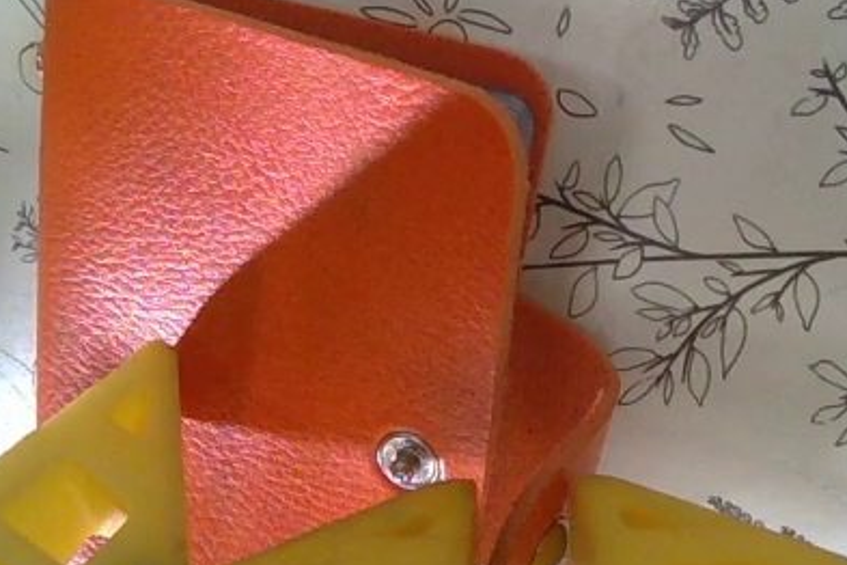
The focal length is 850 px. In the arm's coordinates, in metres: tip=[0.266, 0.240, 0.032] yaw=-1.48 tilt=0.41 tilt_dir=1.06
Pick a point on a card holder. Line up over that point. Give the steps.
Card holder: at (294, 221)
Where the gripper would land: (525, 518)
Error right in the picture: about -0.029 m
Error up in the picture: about 0.032 m
Picture right, in the arm's axes = (cos(yaw), sin(yaw)) = (cos(-1.48), sin(-1.48)) = (0.091, -0.996)
Picture up, in the arm's axes = (-sin(yaw), cos(yaw)) = (0.996, 0.091)
Move = error right * picture right + error up * picture up = -0.029 * (0.091, -0.996) + 0.032 * (0.996, 0.091) = (0.029, 0.032) m
Goal = tip + move = (0.266, 0.240) + (0.029, 0.032) = (0.295, 0.272) m
Distance to move = sqrt(0.029^2 + 0.032^2) = 0.043 m
Lined up to begin with (within 0.02 m)? 0.043 >= 0.02, so no
